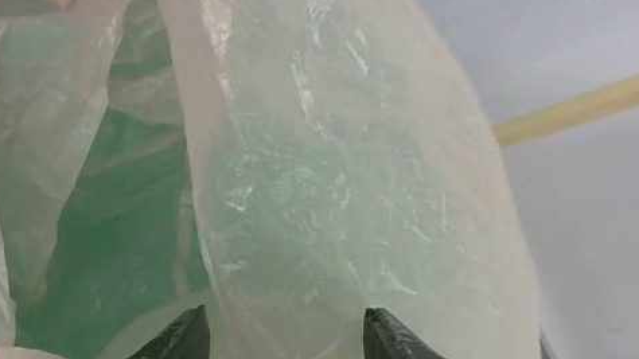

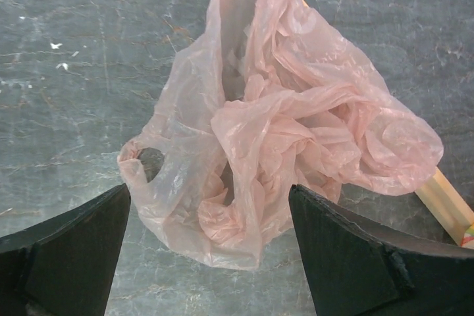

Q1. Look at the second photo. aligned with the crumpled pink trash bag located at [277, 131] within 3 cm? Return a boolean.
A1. False

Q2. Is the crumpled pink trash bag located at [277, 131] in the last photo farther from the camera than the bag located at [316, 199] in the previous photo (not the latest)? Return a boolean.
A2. True

